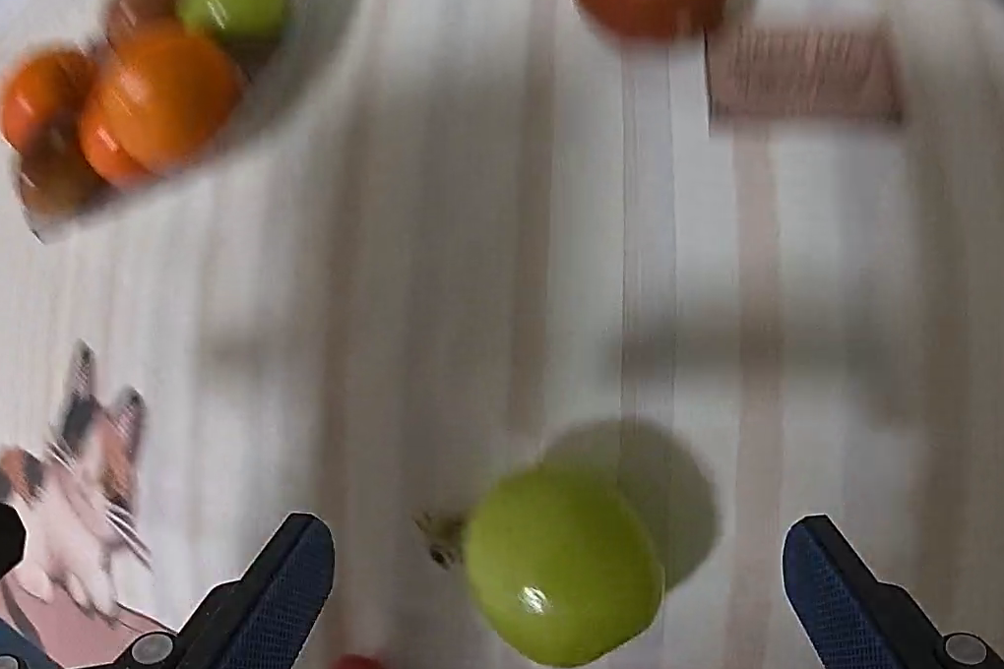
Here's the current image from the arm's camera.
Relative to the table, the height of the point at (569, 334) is 0.0 centimeters.
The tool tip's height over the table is 6.8 centimeters.
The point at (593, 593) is 4.4 centimeters above the table.
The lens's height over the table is 19.6 centimeters.
